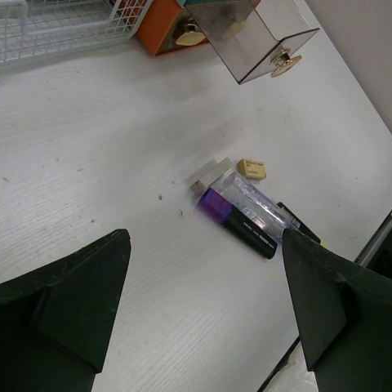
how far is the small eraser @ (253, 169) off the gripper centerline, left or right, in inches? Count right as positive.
+2.0

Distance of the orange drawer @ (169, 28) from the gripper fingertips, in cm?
28.2

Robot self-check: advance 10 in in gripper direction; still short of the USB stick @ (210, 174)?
no

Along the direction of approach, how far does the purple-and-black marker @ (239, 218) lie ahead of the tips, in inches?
4.7

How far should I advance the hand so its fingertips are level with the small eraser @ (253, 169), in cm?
19.1

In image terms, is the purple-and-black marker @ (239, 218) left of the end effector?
no

